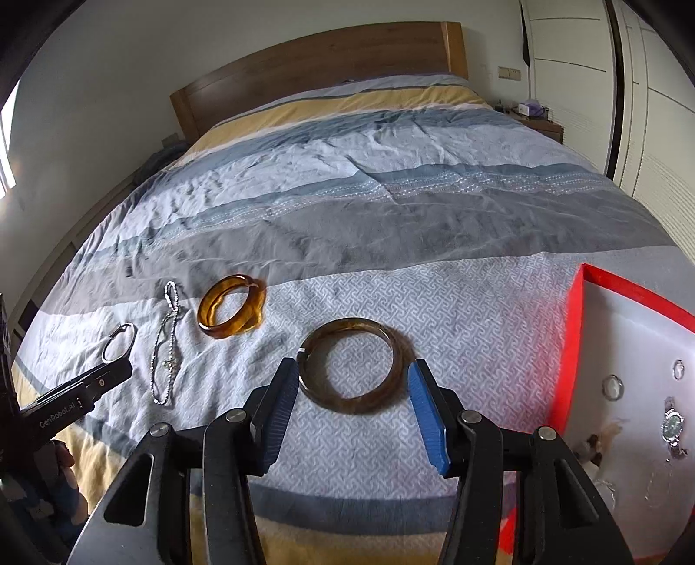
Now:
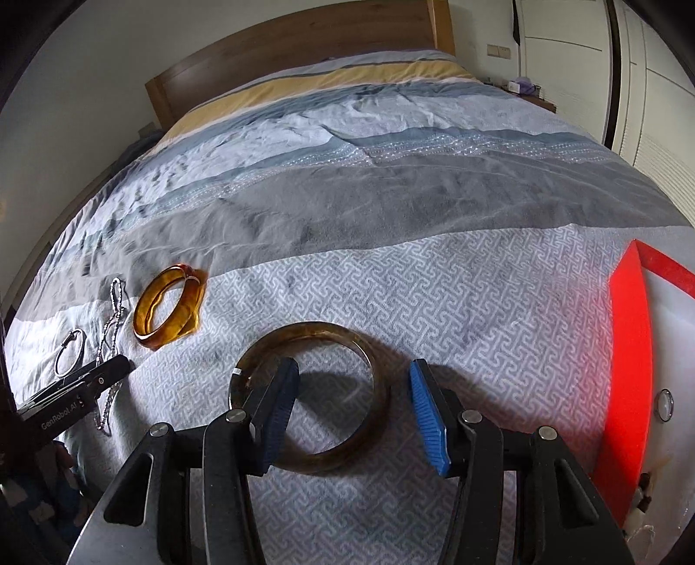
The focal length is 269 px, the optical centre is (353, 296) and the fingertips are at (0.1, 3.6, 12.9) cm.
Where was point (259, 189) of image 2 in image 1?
[300, 216]
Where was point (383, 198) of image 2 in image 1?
[401, 232]
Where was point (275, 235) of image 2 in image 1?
[320, 257]
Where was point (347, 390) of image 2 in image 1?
[375, 361]
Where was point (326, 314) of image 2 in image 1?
[362, 313]
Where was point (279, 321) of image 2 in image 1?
[327, 318]
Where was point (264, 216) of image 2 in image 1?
[309, 240]
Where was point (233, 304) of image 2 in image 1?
[291, 306]
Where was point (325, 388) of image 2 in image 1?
[360, 360]
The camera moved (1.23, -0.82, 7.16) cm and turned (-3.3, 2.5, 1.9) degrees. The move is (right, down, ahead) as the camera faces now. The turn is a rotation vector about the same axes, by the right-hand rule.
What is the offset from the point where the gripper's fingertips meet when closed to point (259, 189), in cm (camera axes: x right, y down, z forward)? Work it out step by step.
Match in image 1: (300, 216)
Lens distortion: too large to triangulate
Estimated depth ≈ 26.2 cm
Right of the camera ≈ -10.2 cm
Down from the camera ≈ -11.6 cm
Offset = (right, down, depth) - fingertips = (-10.2, -11.6, 26.2) - (0.1, 3.6, 12.9) = (-10.3, -15.2, 13.3) cm
If I closed now, would that point be between the fingertips? no
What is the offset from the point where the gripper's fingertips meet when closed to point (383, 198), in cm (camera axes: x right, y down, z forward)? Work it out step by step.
Match in image 1: (401, 232)
Lens distortion: too large to triangulate
Estimated depth ≈ 20.0 cm
Right of the camera ≈ 2.4 cm
Down from the camera ≈ -7.7 cm
Offset = (right, down, depth) - fingertips = (2.4, -7.7, 20.0) - (0.1, 3.6, 12.9) = (2.3, -11.3, 7.1) cm
If I closed now, would that point be between the fingertips? no
